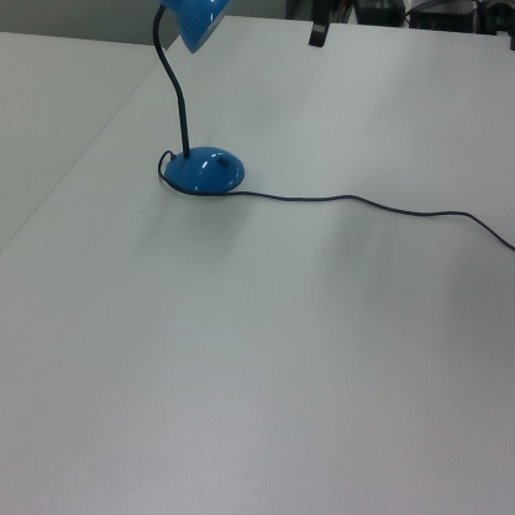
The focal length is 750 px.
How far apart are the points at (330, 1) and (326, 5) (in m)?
0.010
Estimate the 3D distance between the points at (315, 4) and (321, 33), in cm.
6.6
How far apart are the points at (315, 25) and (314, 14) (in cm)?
3.5
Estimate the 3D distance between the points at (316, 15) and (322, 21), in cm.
1.2
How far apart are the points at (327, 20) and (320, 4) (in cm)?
3.4
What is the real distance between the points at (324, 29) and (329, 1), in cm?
7.6
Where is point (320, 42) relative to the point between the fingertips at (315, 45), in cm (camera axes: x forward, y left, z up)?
-1.4, -0.4, 0.0
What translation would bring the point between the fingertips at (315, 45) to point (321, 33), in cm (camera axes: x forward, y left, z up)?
-2.7, -0.3, 1.0
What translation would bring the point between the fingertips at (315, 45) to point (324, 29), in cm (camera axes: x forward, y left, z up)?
-2.6, -0.7, 1.7
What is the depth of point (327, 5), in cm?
102.0
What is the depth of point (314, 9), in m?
1.039
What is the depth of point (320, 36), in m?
1.087
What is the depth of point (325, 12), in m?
1.036
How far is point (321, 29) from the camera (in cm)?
108.1
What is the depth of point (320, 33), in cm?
108.5
